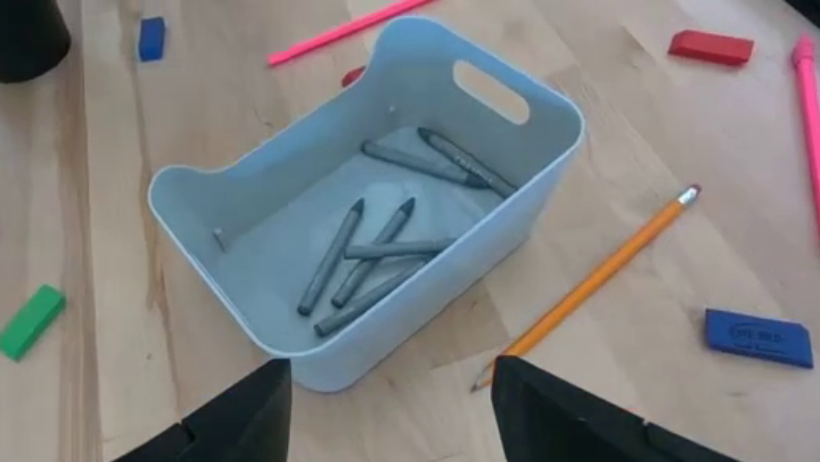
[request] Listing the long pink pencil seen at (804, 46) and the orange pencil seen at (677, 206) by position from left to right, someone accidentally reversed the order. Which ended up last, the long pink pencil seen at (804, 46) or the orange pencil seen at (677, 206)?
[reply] the orange pencil
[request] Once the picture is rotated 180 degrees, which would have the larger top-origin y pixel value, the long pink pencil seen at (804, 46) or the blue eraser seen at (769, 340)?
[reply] the long pink pencil
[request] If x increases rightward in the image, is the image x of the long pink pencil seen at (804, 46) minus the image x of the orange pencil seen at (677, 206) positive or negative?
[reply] positive
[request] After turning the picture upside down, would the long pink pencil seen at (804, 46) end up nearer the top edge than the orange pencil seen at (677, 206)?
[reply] no
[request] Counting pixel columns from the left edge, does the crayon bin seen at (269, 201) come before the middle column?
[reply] yes
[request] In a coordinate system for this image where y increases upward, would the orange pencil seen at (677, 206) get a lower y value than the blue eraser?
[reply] no
